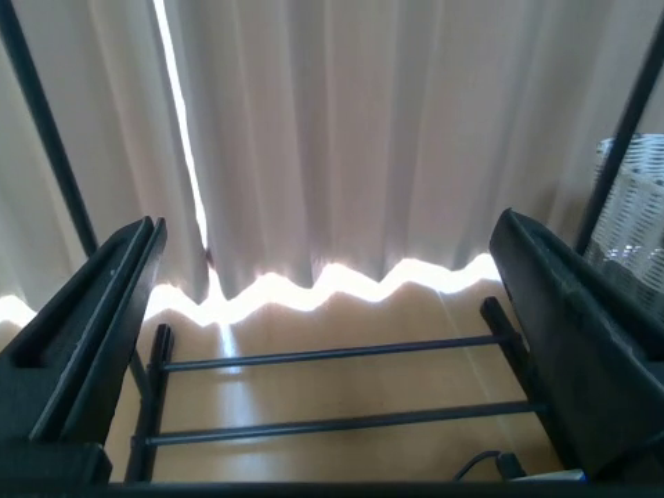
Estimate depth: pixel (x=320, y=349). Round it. 98 cm.
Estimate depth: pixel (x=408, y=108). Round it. 87 cm.
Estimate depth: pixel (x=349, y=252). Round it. 106 cm.
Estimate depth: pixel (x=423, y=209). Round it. 103 cm.
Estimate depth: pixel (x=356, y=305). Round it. 108 cm.
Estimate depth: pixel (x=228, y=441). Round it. 80 cm.
